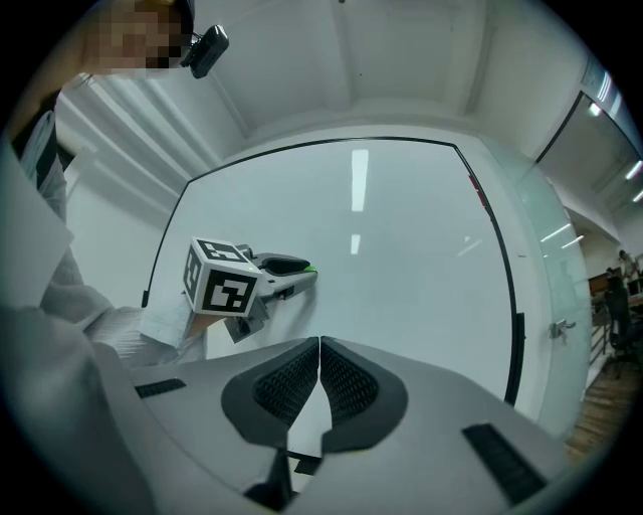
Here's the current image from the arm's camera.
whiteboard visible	Yes.
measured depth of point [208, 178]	0.545 m.
